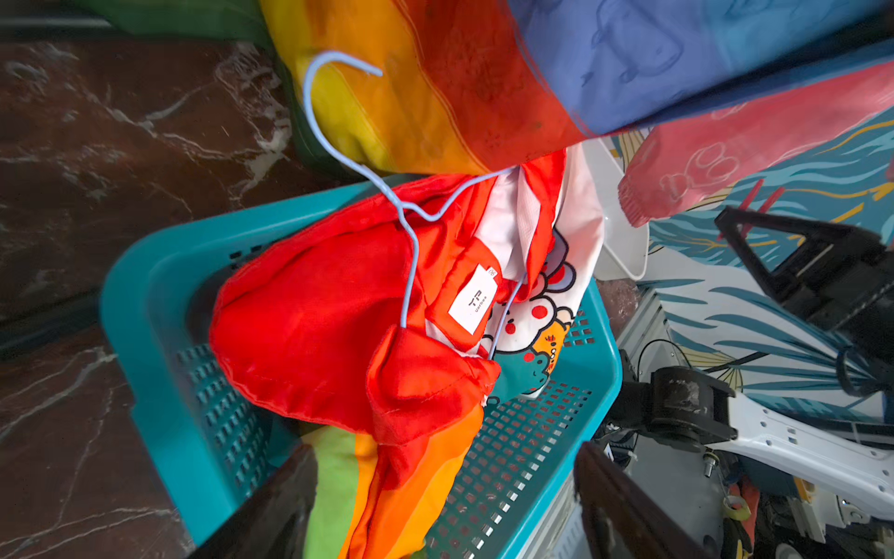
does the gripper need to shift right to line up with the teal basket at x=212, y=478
No.
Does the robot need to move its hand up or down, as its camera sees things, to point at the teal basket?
Down.
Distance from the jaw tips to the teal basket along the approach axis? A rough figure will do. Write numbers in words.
Two centimetres.
